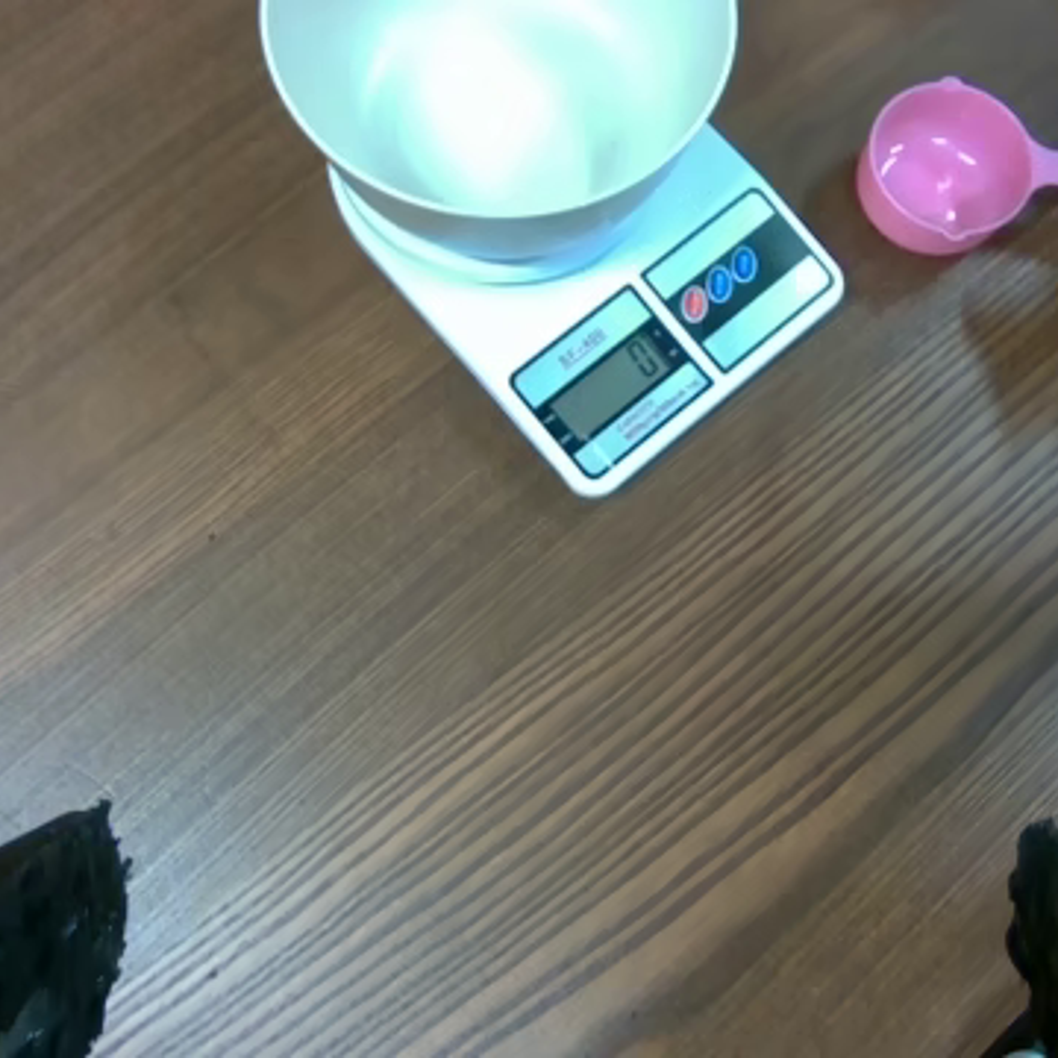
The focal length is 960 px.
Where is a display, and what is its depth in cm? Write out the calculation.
Position in the image: (627, 371)
Edge pixels: (564, 424), (658, 348)
Size in the image = √((658 − 564)² + (424 − 348)²) = 121 px
True size ≈ 5.1 cm
Depth = focal length × true size ÷ size in the image = 960 × 5.1 ÷ 121 = 40.5 cm
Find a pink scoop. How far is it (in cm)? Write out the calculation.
Position in the image: (953, 166)
Edge pixels: (956, 251), (1015, 120)
Size in the image = √((1015 − 956)² + (251 − 120)²) = 144 px
True size ≈ 6.4 cm
Depth = focal length × true size ÷ size in the image = 960 × 6.4 ÷ 144 = 42.7 cm
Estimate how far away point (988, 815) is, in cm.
38.5
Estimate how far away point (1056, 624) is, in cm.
40.2
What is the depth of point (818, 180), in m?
0.438
